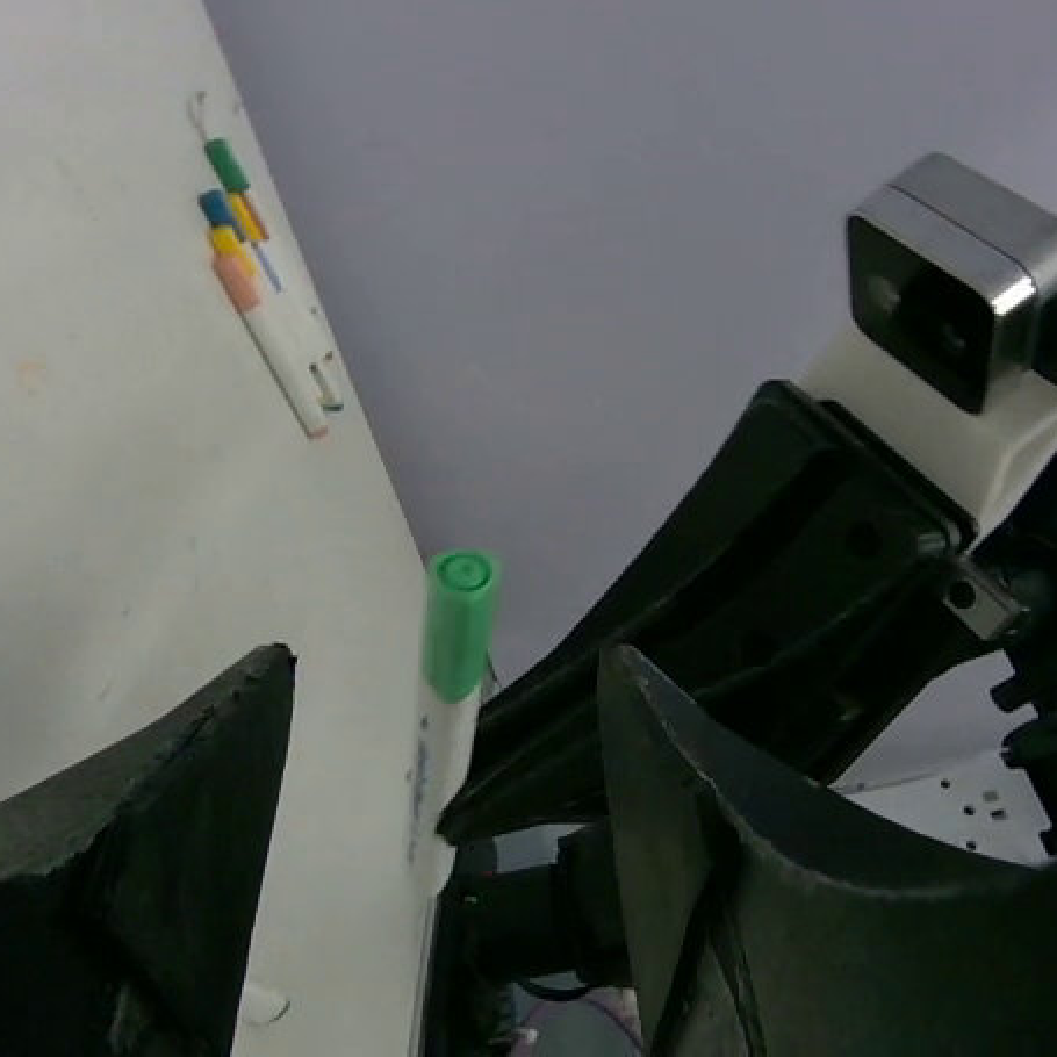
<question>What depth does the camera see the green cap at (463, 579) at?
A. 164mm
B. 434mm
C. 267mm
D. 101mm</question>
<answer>A</answer>
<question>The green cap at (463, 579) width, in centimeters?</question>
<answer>1.2cm.</answer>
